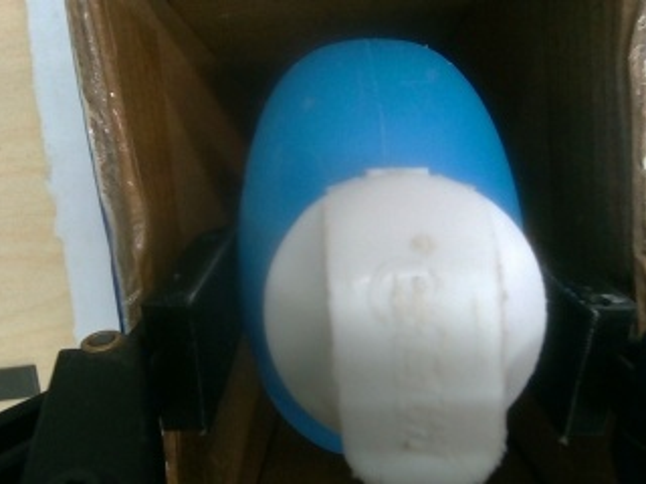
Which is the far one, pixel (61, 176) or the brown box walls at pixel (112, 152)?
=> pixel (61, 176)
